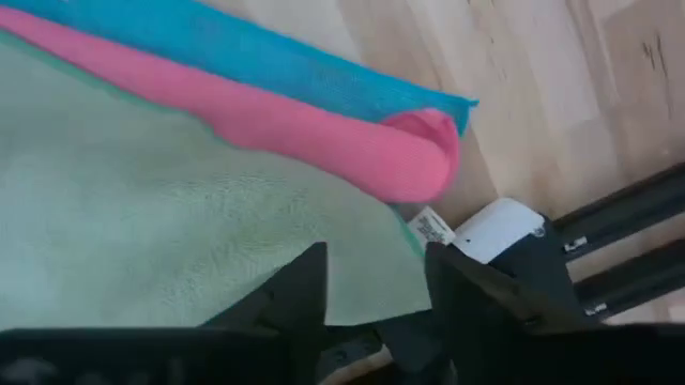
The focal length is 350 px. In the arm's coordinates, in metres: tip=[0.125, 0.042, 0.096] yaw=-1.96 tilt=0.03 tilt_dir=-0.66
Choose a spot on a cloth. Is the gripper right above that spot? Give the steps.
Cloth: pixel (396, 158)
Where the gripper would land: (361, 178)
Gap right in the picture ≈ 0.020 m
Gap up in the picture ≈ 0.010 m
Picture right, in the arm's axes = (cos(yaw), sin(yaw)) = (cos(-1.96), sin(-1.96)) = (-0.379, -0.925)
Picture up, in the arm's axes = (-sin(yaw), cos(yaw)) = (0.925, -0.379)
Move = gap right × picture right + gap up × picture up = 0.020 × (-0.379, -0.925) + 0.010 × (0.925, -0.379) = (0.002, -0.022) m
New position = tip + move = (0.125, 0.042) + (0.002, -0.022) = (0.127, 0.020) m
Length of the move = √(0.002² + (-0.022)²) = 0.022 m
Lined up (within 0.02 m)? 0.022 ≥ 0.02, so no
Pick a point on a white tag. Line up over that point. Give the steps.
White tag: pixel (429, 228)
Where the gripper would land: (361, 178)
Gap right in the picture ≈ 0.041 m
Gap up in the picture ≈ -0.031 m
Picture right, in the arm's axes = (cos(yaw), sin(yaw)) = (cos(-1.96), sin(-1.96)) = (-0.379, -0.925)
Picture up, in the arm's axes = (-sin(yaw), cos(yaw)) = (0.925, -0.379)
Move = gap right × picture right + gap up × picture up = 0.041 × (-0.379, -0.925) + (-0.031) × (0.925, -0.379) = (-0.044, -0.026) m
New position = tip + move = (0.125, 0.042) + (-0.044, -0.026) = (0.081, 0.016) m
Length of the move = √((-0.044)² + (-0.026)²) = 0.051 m
Lined up before the move (within 0.02 m)? 0.051 ≥ 0.02, so no
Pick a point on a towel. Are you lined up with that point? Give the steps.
Towel: pixel (179, 30)
Where the gripper would land: (361, 178)
Gap right in the picture ≈ -0.097 m
Gap up in the picture ≈ 0.077 m
Picture right, in the arm's axes = (cos(yaw), sin(yaw)) = (cos(-1.96), sin(-1.96)) = (-0.379, -0.925)
Picture up, in the arm's axes = (-sin(yaw), cos(yaw)) = (0.925, -0.379)
Move = gap right × picture right + gap up × picture up = -0.097 × (-0.379, -0.925) + 0.077 × (0.925, -0.379) = (0.108, 0.061) m
New position = tip + move = (0.125, 0.042) + (0.108, 0.061) = (0.233, 0.103) m
Length of the move = √(0.108² + 0.061²) = 0.124 m
Lined up (within 0.02 m)? 0.124 ≥ 0.02, so no
